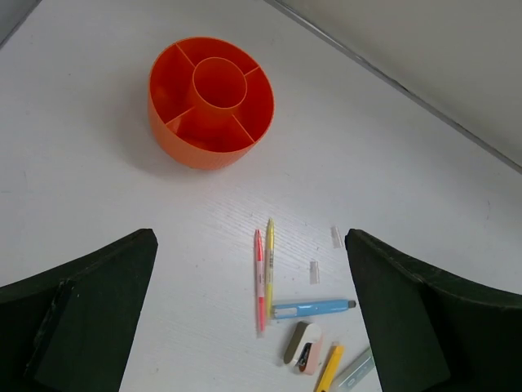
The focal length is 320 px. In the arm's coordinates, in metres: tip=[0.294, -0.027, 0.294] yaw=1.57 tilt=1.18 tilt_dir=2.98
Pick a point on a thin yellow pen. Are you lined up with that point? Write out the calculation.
Thin yellow pen: pixel (269, 265)
Where the gripper would land if lowered vertically: (177, 266)
Error right in the picture ≈ 0.127 m
Error up in the picture ≈ 0.004 m
Picture right, in the arm's axes = (cos(yaw), sin(yaw)) = (cos(1.57), sin(1.57)) = (0.001, 1.000)
Picture up, in the arm's axes = (-sin(yaw), cos(yaw)) = (-1.000, 0.001)
Move = error right × picture right + error up × picture up = 0.127 × (0.001, 1.000) + 0.004 × (-1.000, 0.001) = (-0.004, 0.127) m
Goal = tip + move = (0.294, -0.027) + (-0.004, 0.127) = (0.290, 0.100) m
Distance to move = √((-0.004)² + 0.127²) = 0.127 m
Lined up (within 0.02 m)? 0.127 ≥ 0.02, so no
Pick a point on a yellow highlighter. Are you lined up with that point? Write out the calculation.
Yellow highlighter: pixel (330, 375)
Where the gripper would land if lowered vertically: (177, 266)
Error right in the picture ≈ 0.218 m
Error up in the picture ≈ -0.147 m
Picture right, in the arm's axes = (cos(yaw), sin(yaw)) = (cos(1.57), sin(1.57)) = (0.001, 1.000)
Picture up, in the arm's axes = (-sin(yaw), cos(yaw)) = (-1.000, 0.001)
Move = error right × picture right + error up × picture up = 0.218 × (0.001, 1.000) + (-0.147) × (-1.000, 0.001) = (0.147, 0.218) m
Goal = tip + move = (0.294, -0.027) + (0.147, 0.218) = (0.441, 0.191) m
Distance to move = √(0.147² + 0.218²) = 0.263 m
Lined up (within 0.02 m)? 0.263 ≥ 0.02, so no
